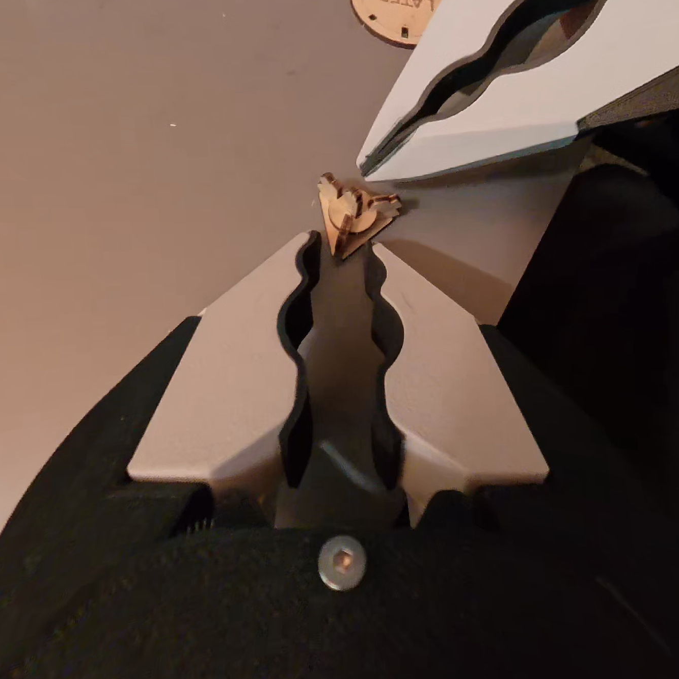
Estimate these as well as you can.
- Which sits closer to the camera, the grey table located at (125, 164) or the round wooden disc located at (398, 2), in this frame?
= grey table
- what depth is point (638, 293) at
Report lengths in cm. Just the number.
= 16.5
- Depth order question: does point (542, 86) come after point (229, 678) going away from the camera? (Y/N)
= Y
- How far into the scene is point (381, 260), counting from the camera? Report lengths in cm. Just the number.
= 11.8
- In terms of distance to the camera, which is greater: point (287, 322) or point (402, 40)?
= point (402, 40)
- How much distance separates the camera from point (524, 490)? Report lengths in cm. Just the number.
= 6.5
